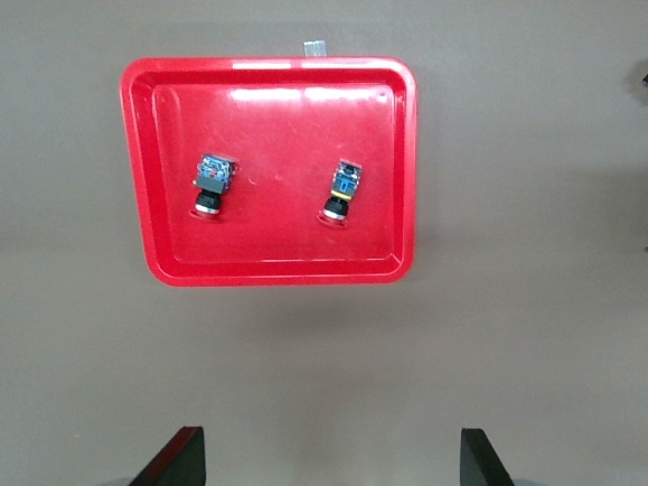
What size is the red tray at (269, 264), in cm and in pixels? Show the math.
Physical span ≈ 33.2 cm
Edges: (133, 172), (416, 170)
Apparent span = √((416 - 133)² + (172 - 170)²) = 283 px
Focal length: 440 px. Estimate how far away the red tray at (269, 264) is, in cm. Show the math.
Depth = focal length × physical span / apparent span = 440 × 33.2 / 283 = 51.6 cm
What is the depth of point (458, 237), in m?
0.567
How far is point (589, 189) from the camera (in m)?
0.555
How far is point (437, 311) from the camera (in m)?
0.595
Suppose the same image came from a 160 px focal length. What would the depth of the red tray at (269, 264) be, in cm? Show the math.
Depth = focal length × physical span / apparent span = 160 × 33.2 / 283 = 18.8 cm
